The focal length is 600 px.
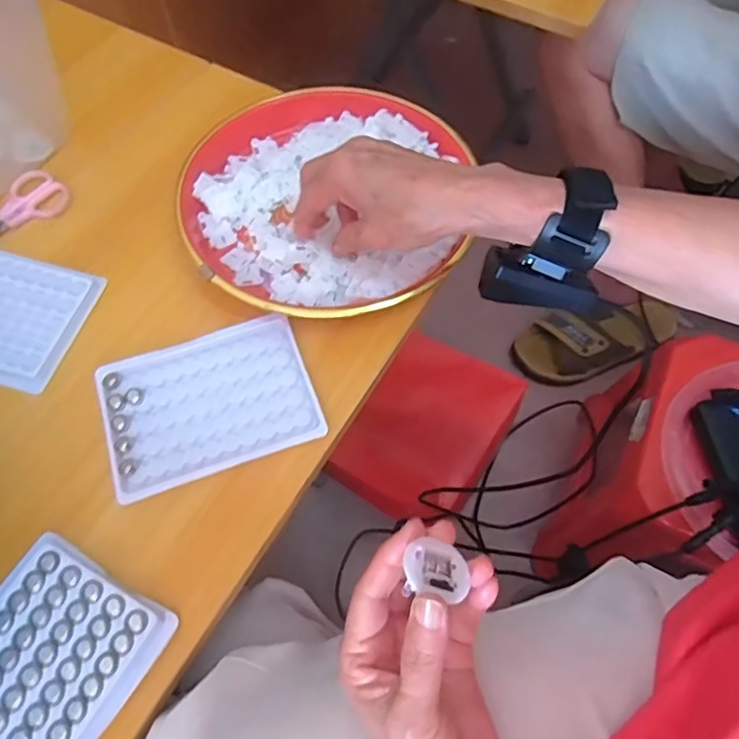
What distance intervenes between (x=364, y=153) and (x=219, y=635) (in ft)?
0.983

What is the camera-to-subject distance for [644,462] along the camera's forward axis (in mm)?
605

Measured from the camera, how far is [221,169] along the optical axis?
47.6 cm

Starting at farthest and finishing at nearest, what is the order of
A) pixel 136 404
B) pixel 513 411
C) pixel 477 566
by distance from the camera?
pixel 513 411
pixel 136 404
pixel 477 566

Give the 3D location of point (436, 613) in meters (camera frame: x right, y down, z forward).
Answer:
(0.028, 0.103, 0.252)

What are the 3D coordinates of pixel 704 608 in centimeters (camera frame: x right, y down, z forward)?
(18.8, 13.3, 33.4)

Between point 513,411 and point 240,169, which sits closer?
point 240,169

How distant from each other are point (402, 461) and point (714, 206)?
562 mm

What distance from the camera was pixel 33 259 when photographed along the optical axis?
44.1 cm

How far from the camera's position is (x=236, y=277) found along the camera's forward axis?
1.394ft

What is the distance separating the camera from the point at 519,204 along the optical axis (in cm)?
32.2

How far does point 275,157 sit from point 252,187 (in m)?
0.035

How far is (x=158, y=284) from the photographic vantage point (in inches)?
18.41

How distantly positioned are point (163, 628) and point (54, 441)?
0.162 m

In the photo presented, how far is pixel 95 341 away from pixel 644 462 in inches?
20.49

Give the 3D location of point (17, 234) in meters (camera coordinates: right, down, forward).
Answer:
(-0.265, -0.101, 0.449)

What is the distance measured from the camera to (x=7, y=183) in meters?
0.480

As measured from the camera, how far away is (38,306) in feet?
1.353

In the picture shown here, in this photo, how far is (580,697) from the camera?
32.0 cm

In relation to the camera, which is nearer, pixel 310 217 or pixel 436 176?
pixel 436 176

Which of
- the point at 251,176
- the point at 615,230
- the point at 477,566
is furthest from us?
the point at 251,176

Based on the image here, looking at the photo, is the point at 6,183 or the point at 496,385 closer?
the point at 6,183

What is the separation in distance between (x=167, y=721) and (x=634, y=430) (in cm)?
53.5
